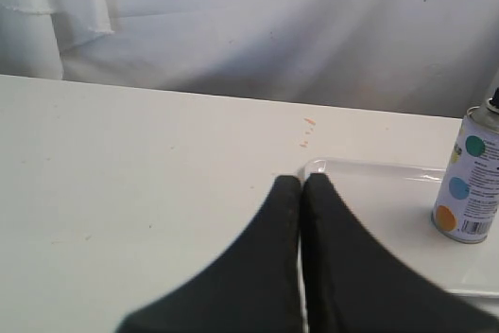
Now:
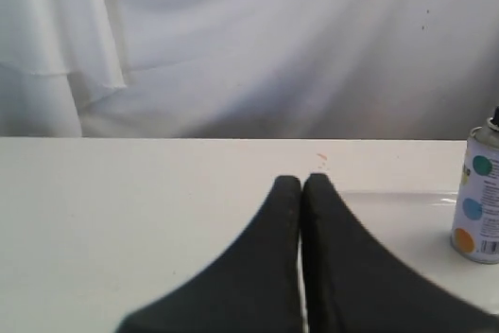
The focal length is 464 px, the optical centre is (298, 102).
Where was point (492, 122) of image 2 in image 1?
[491, 103]
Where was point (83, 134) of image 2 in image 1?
[65, 77]
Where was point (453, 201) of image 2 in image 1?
[437, 179]
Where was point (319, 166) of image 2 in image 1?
[307, 132]
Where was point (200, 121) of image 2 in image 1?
[188, 75]
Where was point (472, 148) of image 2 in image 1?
[466, 127]
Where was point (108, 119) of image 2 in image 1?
[92, 64]
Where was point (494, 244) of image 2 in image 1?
[476, 224]
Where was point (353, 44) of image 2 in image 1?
[352, 11]
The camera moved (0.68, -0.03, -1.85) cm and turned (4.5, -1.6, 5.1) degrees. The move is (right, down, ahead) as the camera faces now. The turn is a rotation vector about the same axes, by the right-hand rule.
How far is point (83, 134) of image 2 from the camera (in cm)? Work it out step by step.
Same point in image 1: (65, 77)
Lens distortion: small
With the camera's turn undone = (65, 77) rotated by (-4.5, 1.6, -5.1) degrees = (81, 133)
Parallax in x = 81 - 83 = -2 px, too small to triangulate
Depth by eye ≈ 95.8 cm
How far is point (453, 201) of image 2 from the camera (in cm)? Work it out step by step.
Same point in image 1: (437, 179)
Lens distortion: small
With the camera's turn undone = (437, 179) rotated by (-4.5, 1.6, -5.1) degrees = (462, 204)
Parallax in x = 462 - 453 = 9 px, too small to triangulate
Depth by eye ≈ 61.6 cm
